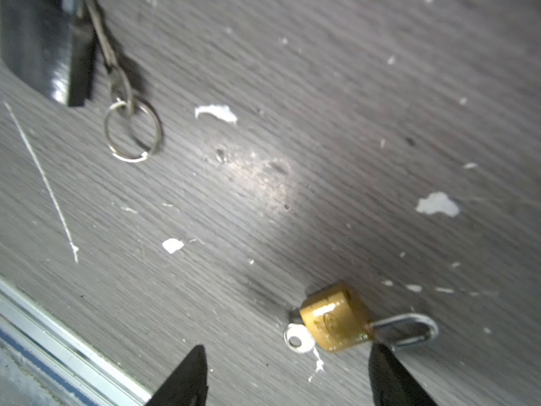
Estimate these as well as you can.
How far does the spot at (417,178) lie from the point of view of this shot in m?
0.072 m.
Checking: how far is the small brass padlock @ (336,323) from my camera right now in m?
0.089 m.
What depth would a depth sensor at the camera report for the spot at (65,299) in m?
0.172 m.
